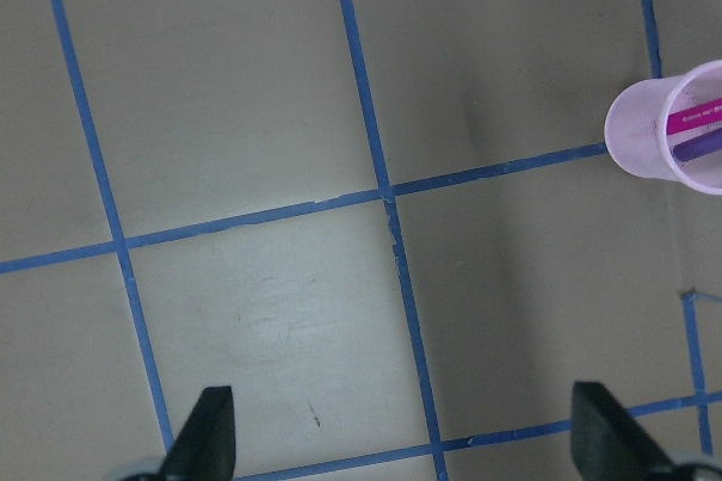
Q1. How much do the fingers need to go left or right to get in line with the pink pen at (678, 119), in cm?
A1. right 23.1 cm

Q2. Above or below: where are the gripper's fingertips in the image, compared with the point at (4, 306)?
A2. below

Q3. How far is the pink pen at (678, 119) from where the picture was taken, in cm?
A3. ~41.7 cm

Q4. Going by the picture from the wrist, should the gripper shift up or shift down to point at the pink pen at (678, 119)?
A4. up

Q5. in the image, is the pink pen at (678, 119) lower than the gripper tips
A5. no

